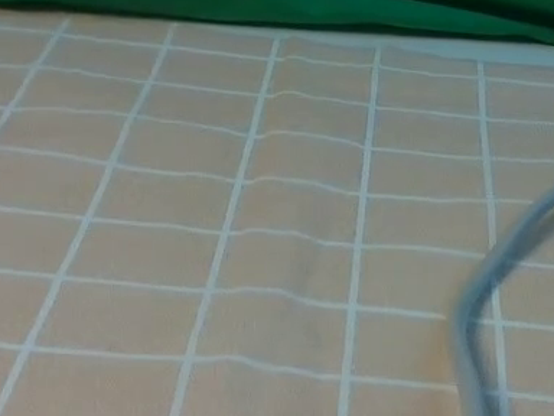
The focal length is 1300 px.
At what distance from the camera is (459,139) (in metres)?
0.498

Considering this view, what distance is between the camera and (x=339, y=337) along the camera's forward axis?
1.234 ft

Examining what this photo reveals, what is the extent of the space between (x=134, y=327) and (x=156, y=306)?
12 mm

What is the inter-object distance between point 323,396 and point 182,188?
4.86 inches

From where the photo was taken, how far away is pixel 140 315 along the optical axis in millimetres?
382

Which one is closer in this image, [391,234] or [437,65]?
[391,234]

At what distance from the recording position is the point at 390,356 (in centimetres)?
36.8

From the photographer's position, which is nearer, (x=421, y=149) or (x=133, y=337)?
(x=133, y=337)

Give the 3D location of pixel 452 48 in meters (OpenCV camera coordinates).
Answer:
(0.077, -0.070, 0.576)

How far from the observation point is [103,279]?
39.6cm

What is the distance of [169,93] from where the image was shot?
516 mm

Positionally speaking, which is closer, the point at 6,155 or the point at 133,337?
the point at 133,337

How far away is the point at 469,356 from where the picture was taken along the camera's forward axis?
1.198 ft

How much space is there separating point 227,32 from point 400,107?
9.6 centimetres

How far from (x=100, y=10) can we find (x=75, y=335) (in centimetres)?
24.3

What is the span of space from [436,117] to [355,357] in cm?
16.9

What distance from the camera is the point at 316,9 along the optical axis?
59.2 centimetres

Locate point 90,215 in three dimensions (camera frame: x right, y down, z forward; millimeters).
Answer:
(-60, 3, 431)

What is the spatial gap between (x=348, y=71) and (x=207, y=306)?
0.187 m

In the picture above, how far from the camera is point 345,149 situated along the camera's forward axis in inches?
19.08

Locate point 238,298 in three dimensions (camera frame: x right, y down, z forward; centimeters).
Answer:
(-1.1, 2.7, 39.2)
